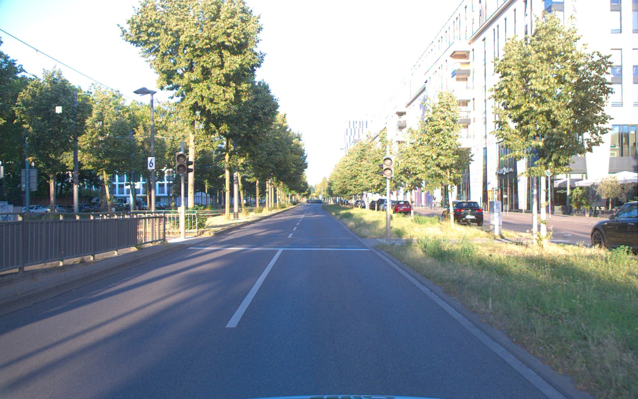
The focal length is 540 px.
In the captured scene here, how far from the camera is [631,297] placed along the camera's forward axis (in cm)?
729

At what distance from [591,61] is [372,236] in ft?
36.8

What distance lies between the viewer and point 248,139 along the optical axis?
35.3 m

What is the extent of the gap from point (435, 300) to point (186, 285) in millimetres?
4465

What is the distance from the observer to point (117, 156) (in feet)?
143

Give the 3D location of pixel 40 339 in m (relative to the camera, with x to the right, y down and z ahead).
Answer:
(-3.13, 1.50, 5.91)

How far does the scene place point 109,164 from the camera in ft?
142

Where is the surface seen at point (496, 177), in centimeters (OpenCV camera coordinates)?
(1845, -197, 5755)

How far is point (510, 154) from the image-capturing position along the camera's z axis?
1462 cm

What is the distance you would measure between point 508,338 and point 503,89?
992cm

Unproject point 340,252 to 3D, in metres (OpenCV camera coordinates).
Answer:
(0.48, 1.60, 16.08)

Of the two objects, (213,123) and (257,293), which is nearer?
(257,293)

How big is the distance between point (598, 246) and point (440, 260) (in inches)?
194

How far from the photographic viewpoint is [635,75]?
1759 inches

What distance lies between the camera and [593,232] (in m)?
15.7

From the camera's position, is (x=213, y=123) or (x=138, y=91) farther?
(x=213, y=123)

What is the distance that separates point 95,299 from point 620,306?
24.3ft

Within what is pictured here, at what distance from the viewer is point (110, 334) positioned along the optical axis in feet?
20.2

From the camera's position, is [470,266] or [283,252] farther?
[283,252]

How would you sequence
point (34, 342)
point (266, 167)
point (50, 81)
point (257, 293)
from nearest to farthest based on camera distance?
point (34, 342) < point (257, 293) < point (50, 81) < point (266, 167)

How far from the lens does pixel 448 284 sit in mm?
9362

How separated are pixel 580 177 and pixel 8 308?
148 ft

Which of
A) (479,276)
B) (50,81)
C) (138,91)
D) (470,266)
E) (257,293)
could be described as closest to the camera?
(257,293)
